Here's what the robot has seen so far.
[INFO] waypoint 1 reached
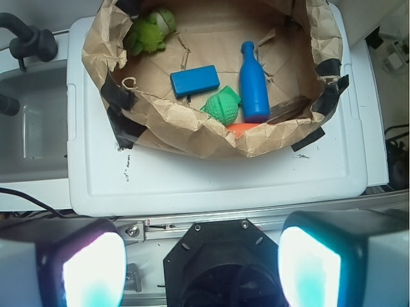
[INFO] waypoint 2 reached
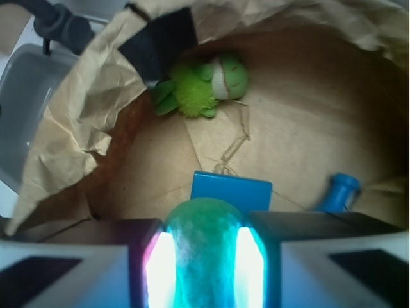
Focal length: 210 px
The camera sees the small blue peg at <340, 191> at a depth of 153 millimeters.
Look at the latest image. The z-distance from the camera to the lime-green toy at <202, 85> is 159 millimeters.
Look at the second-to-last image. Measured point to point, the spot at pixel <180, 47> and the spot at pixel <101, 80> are 149 millimeters apart.
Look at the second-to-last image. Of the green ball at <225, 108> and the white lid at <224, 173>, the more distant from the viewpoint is the white lid.
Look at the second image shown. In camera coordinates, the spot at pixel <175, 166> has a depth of 192 millimeters.
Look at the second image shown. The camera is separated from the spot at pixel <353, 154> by 163 millimeters.
